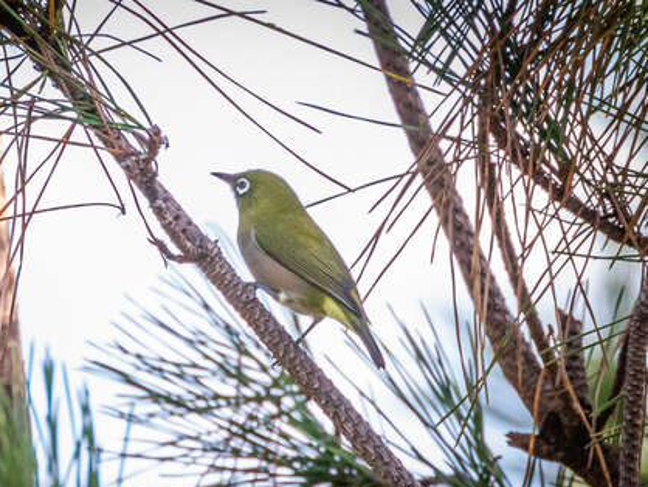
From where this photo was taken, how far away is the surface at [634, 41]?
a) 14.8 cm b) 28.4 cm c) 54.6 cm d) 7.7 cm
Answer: c
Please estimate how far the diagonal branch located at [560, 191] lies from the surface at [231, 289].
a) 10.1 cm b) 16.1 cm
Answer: b
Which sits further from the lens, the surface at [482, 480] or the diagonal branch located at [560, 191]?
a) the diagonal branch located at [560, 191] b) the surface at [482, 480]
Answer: b
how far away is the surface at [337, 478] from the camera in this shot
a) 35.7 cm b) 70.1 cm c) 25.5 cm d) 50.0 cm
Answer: b
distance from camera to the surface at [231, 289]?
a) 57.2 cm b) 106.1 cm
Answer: a
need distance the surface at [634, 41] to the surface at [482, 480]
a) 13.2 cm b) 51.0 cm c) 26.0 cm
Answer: c
